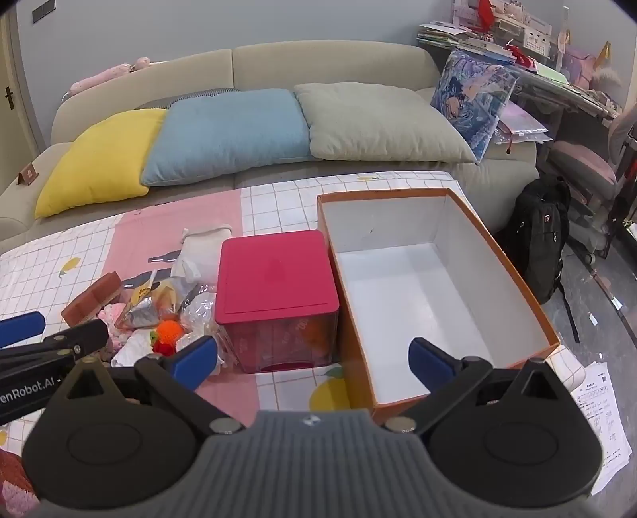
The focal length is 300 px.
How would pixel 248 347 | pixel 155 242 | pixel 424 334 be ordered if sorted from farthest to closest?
1. pixel 155 242
2. pixel 424 334
3. pixel 248 347

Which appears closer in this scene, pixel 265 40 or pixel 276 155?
pixel 276 155

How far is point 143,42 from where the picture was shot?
935 millimetres

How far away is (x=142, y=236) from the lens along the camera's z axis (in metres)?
0.530

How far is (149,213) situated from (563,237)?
4.040 ft

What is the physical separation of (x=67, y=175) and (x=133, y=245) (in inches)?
15.19

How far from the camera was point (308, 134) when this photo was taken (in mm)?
663

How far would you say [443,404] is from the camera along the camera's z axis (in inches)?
2.50

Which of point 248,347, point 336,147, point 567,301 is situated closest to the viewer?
point 248,347

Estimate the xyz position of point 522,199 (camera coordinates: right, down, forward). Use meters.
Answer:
(0.662, -0.223, 0.766)

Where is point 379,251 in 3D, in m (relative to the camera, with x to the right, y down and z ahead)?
(0.105, -0.029, 0.484)

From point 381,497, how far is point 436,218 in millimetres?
476

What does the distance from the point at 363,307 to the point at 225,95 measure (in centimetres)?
74.4

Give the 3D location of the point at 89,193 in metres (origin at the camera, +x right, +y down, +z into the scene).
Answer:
(-0.574, -0.191, 0.581)

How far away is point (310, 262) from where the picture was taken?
311mm

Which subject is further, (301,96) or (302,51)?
(302,51)

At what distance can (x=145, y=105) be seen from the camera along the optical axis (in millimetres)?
910

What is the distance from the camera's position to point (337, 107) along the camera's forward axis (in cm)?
68.3

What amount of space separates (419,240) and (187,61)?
4.030ft

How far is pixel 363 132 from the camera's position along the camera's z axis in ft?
2.086

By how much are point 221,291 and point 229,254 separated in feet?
0.167

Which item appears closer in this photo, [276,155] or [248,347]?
[248,347]

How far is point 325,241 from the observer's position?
0.348 metres
